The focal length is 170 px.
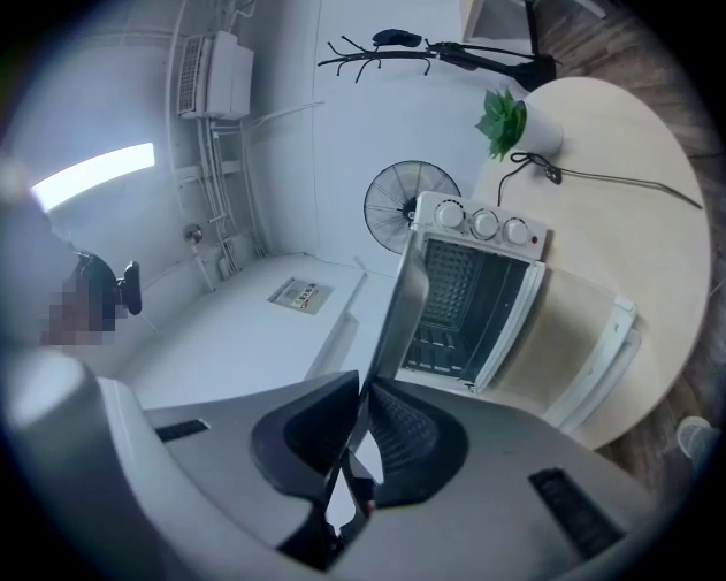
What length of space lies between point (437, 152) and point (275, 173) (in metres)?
1.78

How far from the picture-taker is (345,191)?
1.66m

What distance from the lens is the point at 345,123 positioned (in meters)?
1.25

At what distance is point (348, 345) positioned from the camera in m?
1.43

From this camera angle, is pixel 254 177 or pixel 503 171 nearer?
pixel 503 171

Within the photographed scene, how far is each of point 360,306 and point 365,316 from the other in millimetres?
132

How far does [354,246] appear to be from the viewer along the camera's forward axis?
78.40 inches

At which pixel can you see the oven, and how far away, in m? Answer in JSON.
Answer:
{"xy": [473, 298], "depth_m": 0.483}

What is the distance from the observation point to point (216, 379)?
3.014 feet

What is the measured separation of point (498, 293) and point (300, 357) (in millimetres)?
1188

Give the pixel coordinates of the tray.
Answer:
(399, 313)

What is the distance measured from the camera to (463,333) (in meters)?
0.52

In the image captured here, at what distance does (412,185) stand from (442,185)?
0.22 metres

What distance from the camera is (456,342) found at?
498mm

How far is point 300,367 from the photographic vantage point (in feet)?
3.53

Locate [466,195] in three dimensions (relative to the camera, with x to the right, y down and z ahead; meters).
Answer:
(0.966, -0.884, 1.346)

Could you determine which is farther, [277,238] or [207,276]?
[277,238]

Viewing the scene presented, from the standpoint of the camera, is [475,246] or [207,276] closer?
[475,246]

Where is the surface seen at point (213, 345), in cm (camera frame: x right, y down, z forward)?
(-121.4, 45.9, 112.2)
